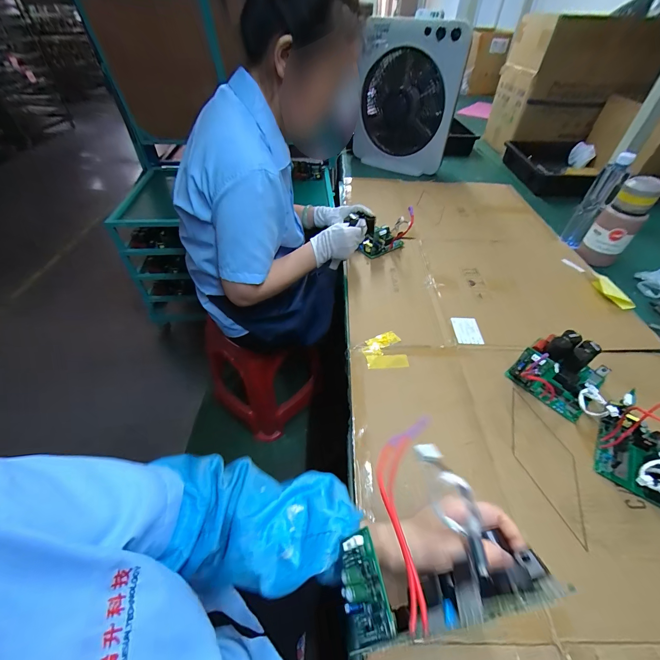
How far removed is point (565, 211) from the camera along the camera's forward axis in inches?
44.28

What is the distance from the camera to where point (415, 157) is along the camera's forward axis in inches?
49.03

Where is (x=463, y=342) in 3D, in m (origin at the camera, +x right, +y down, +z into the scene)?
(0.263, 0.025, 0.616)

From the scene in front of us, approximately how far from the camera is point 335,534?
27.7cm

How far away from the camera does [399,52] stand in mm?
1103

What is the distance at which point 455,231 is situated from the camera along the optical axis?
3.007 feet

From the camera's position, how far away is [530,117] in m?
1.334

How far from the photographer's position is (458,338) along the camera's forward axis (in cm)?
62.3

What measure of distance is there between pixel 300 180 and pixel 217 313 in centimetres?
98.4

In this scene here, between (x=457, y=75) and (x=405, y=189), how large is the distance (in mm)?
388

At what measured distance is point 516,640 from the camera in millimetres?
325

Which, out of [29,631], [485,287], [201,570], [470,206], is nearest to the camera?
[29,631]

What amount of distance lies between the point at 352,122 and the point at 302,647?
2.120 meters

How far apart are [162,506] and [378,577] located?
0.646 feet

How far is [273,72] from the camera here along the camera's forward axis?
0.615 m

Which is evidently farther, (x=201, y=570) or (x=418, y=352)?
(x=418, y=352)

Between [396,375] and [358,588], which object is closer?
[358,588]

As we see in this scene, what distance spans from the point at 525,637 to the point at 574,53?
174.6cm

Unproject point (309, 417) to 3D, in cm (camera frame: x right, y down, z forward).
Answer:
(-7.9, 33.4, 119.3)

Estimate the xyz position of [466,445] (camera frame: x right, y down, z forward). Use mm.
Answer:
(204, 172, 469)

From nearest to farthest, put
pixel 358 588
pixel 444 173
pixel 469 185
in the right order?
1. pixel 358 588
2. pixel 469 185
3. pixel 444 173

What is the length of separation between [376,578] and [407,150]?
1406 mm

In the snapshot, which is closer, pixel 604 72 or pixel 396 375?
pixel 396 375
